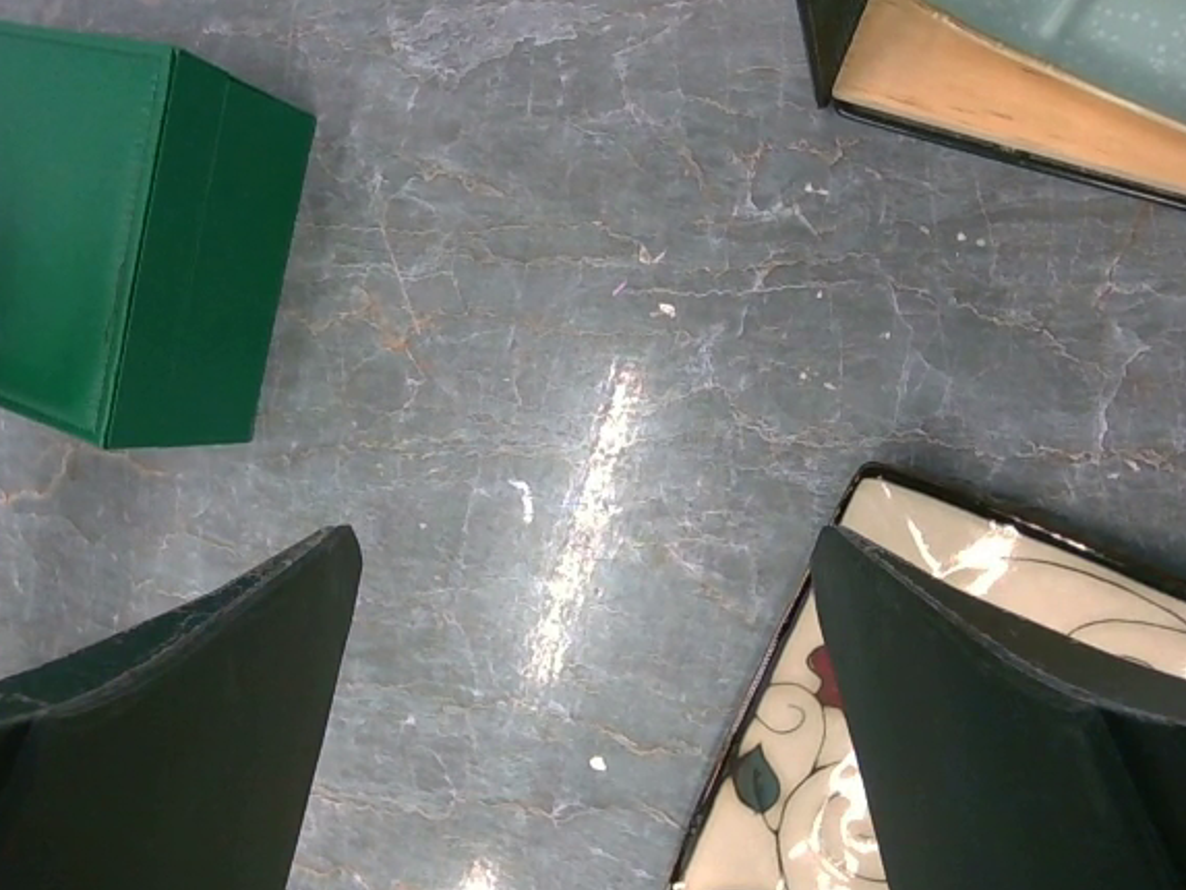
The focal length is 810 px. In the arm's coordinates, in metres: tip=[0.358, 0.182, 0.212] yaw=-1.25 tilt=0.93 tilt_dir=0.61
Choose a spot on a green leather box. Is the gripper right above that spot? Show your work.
Green leather box: pixel (116, 181)
Going straight down, the gripper lands at: (759, 488)
Gap right in the image ≈ -0.251 m
Gap up in the image ≈ 0.129 m
Image right, in the arm's axes = (cos(yaw), sin(yaw)) = (cos(-1.25), sin(-1.25)) = (0.315, -0.949)
Image up, in the arm's axes = (-sin(yaw), cos(yaw)) = (0.949, 0.315)
Move = gap right × image right + gap up × image up = -0.251 × (0.315, -0.949) + 0.129 × (0.949, 0.315) = (0.043, 0.279) m
Target = tip + move = (0.358, 0.182) + (0.043, 0.279) = (0.401, 0.461) m
Length of the move = √(0.043² + 0.279²) = 0.282 m
Lined up (within 0.02 m)? 0.282 ≥ 0.02, so no
